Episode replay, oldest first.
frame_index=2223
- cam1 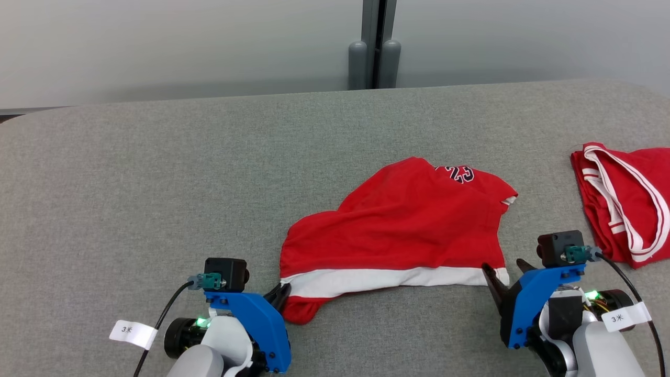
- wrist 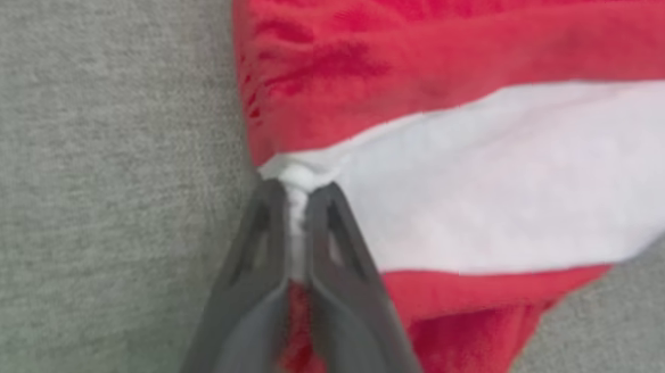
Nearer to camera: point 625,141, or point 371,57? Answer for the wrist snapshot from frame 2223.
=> Point 371,57 is closer.
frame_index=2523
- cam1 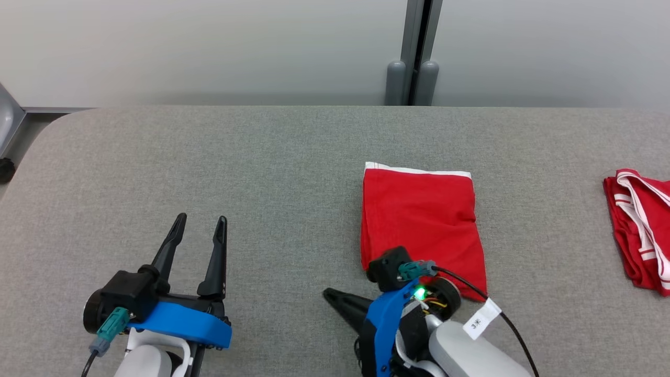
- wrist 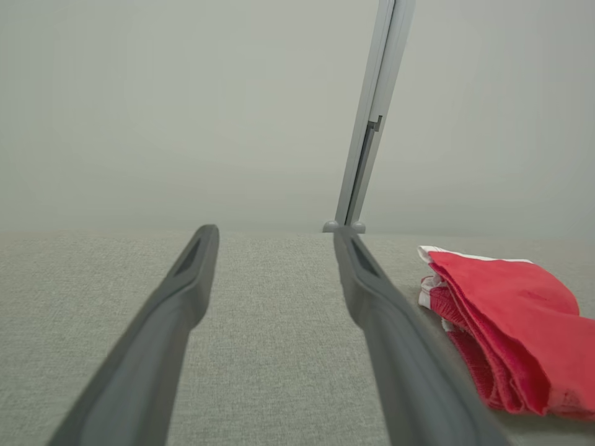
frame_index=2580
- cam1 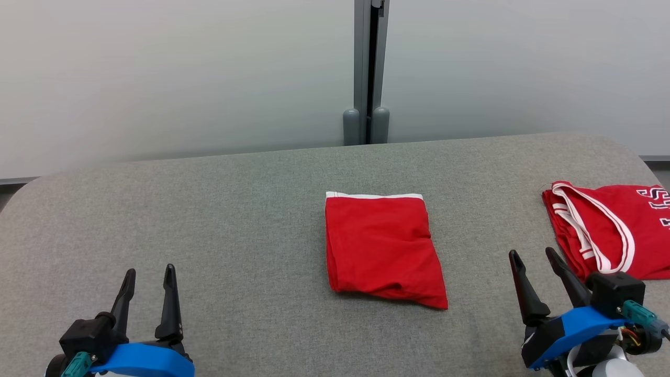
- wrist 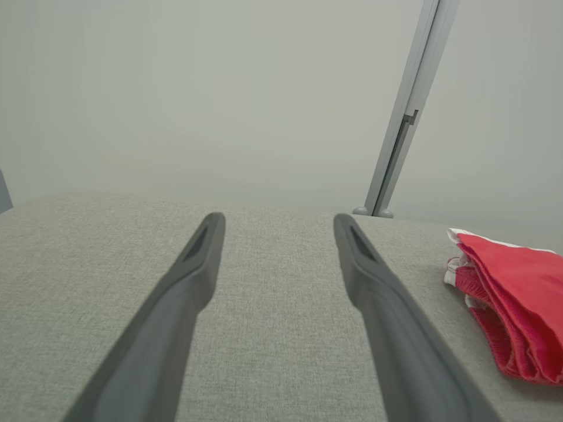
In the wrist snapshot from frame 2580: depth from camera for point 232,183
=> I'd say 29.6 inches.
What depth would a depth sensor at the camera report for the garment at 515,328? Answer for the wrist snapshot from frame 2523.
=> The camera is 9.0 inches from the garment at 515,328.
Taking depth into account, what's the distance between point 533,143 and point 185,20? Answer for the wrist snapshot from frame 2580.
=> It's about 34.1 inches.
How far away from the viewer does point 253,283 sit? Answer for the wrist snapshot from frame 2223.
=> Estimated at 3.1 inches.
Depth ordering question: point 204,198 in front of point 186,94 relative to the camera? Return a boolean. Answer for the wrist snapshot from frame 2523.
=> False
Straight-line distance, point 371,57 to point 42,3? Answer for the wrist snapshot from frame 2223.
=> Around 2.7 inches, point to point.
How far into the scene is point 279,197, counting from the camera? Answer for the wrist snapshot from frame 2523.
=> That's 28.5 inches.
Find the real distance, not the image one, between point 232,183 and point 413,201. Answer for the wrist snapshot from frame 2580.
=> About 19.3 inches.
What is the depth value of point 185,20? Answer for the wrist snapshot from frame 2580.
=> The depth is 23.0 inches.
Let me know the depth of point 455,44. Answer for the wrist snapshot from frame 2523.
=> Its depth is about 24.4 inches.
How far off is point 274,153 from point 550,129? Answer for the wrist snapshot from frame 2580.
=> Approximately 26.7 inches.
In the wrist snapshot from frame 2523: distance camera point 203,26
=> Somewhere near 21.4 inches.
